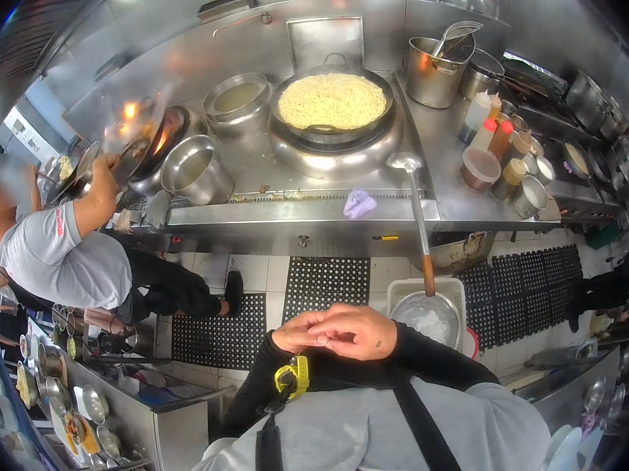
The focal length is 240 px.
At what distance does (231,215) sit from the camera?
2.692ft

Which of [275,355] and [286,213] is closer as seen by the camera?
[275,355]

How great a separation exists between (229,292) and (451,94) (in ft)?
5.387

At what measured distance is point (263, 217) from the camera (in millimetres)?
793

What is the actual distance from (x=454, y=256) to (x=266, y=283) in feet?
3.563

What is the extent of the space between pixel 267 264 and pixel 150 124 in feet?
3.624

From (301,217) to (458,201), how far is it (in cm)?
53.1

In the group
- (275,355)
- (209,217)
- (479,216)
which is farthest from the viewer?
(209,217)

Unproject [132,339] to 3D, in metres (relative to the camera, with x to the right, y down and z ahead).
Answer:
(-1.039, 0.599, 0.999)

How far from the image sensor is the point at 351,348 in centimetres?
32.1

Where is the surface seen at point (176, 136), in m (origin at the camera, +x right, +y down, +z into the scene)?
(-0.649, -0.470, 0.942)

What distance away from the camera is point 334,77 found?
81.2 cm

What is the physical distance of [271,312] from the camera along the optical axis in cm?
139.3

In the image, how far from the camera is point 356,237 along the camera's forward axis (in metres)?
1.472

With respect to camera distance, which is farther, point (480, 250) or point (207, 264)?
point (207, 264)

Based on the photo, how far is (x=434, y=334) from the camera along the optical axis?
2.877 feet

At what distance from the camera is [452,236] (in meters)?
1.132

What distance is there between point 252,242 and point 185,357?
0.944m

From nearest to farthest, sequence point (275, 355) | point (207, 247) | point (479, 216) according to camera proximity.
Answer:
1. point (275, 355)
2. point (479, 216)
3. point (207, 247)

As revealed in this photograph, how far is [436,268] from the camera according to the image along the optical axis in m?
1.033

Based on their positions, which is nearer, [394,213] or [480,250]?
[394,213]

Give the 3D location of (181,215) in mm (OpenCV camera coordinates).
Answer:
(-517, -79, 840)

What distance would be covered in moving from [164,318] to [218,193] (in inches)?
47.51
